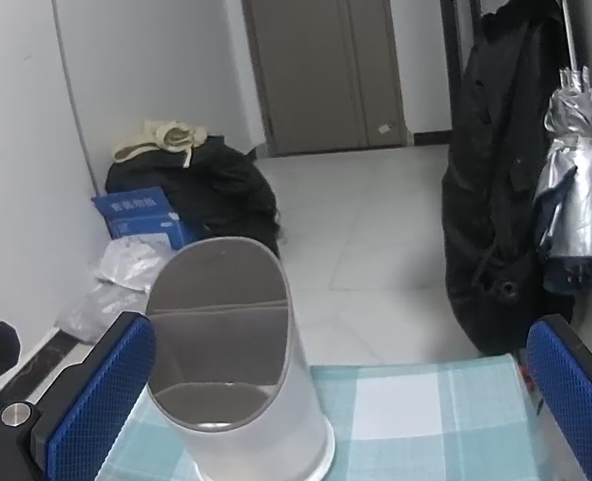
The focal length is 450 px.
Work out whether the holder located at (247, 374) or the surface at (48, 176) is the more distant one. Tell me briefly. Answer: The surface at (48, 176) is further.
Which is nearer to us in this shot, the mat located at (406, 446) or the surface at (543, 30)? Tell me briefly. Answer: Going with the mat located at (406, 446).
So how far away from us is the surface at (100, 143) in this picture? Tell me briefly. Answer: About 1.426m from the camera.
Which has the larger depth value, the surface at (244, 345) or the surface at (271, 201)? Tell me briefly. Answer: That's the surface at (271, 201).
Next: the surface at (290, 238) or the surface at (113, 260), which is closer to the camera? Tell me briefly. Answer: The surface at (113, 260) is in front.
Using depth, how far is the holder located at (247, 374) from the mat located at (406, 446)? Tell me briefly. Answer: Roughly 0.141m in a straight line.
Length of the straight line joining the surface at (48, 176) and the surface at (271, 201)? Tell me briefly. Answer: The distance is about 0.731m.
